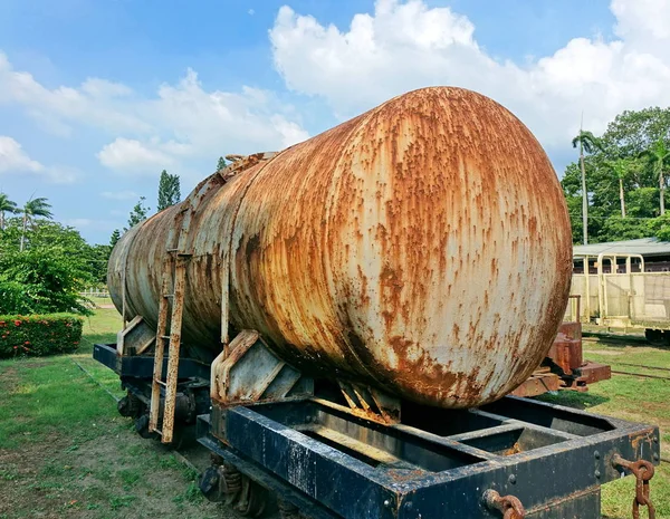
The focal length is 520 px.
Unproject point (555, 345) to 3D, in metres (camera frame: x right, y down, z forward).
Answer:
(3.04, 1.19, 7.14)

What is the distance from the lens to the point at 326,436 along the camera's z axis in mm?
3568

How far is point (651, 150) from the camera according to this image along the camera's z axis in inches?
1702

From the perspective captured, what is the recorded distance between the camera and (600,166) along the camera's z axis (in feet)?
161

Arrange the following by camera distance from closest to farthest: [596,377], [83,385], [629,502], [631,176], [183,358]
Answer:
[629,502] → [183,358] → [596,377] → [83,385] → [631,176]

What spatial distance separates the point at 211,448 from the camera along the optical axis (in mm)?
3926

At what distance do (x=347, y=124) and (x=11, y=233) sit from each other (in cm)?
2130

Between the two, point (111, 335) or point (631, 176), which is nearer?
point (111, 335)

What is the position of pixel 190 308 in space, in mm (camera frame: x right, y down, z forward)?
(-1363, 463, 4875)

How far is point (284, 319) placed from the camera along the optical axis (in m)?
3.34

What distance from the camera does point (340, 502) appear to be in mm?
2350

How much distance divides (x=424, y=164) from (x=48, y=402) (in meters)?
8.54

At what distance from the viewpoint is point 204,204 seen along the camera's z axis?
4973mm

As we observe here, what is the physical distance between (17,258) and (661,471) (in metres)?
18.3

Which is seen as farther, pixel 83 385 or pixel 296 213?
pixel 83 385

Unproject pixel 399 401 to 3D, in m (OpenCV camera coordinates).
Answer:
(0.39, 0.86, 3.14)

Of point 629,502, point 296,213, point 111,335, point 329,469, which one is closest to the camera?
point 329,469

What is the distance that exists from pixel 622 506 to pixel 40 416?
24.9 ft

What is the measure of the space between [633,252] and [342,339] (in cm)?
1815

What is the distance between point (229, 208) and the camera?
14.2ft

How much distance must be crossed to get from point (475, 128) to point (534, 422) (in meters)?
2.02

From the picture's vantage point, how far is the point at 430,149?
2.67 metres
